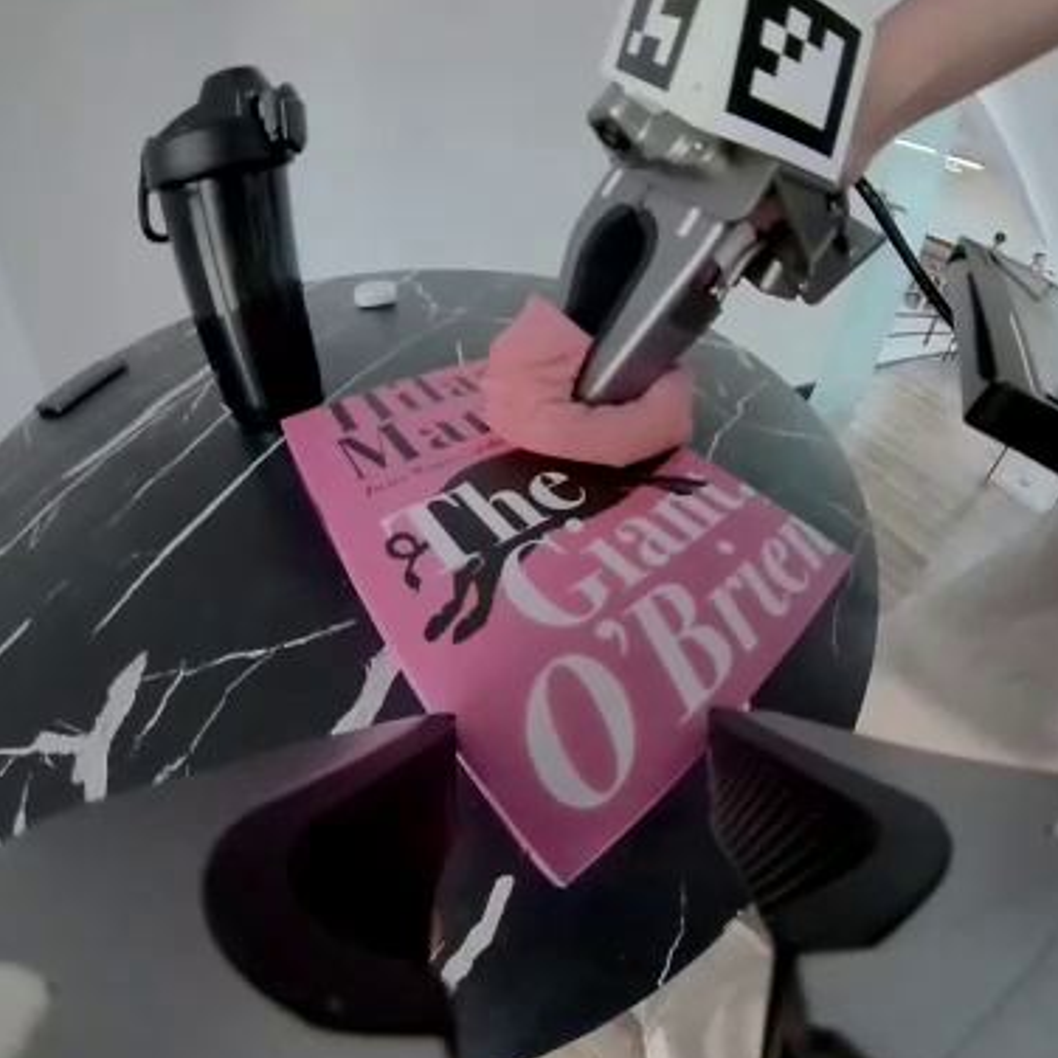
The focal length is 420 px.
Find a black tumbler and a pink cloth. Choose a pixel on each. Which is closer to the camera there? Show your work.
Black tumbler: pixel (246, 336), depth ~ 20.5 cm
Pink cloth: pixel (533, 412), depth ~ 18.4 cm
Depths: 18.4 < 20.5
Closer to the camera: pink cloth
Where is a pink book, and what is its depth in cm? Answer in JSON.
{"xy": [575, 612], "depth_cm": 13.2}
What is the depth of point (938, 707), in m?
0.88
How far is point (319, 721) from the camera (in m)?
0.12
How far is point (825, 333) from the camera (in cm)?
133.8
